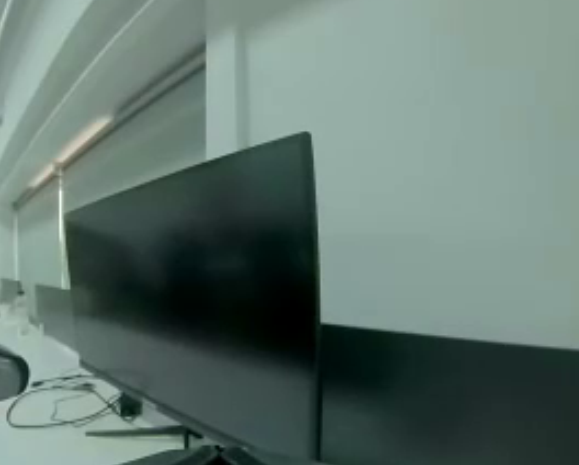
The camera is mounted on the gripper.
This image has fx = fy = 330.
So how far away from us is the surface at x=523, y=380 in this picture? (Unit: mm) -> Roughly 313 mm
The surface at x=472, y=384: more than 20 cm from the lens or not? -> Yes
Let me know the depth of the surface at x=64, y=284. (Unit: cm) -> Roughly 178.9 cm
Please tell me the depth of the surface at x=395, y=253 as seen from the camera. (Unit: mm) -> Roughly 479 mm
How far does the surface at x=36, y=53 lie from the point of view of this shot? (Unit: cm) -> Roughly 125.3 cm
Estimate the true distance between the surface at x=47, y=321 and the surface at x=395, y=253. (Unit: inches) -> Roughly 55.9 in
